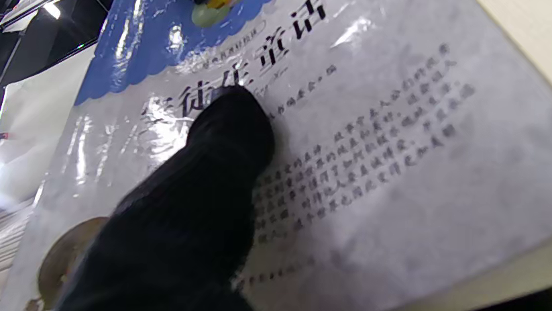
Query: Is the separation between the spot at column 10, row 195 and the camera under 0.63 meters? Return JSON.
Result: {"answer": false}
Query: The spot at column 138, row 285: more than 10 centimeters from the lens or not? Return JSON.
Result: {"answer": false}
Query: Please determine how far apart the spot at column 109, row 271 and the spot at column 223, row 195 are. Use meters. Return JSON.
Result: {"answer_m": 0.025}
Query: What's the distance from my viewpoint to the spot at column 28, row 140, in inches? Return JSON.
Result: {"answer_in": 37.2}
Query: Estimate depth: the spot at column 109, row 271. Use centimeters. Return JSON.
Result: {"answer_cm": 6.1}
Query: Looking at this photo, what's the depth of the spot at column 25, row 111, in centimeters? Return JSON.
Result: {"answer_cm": 101.7}
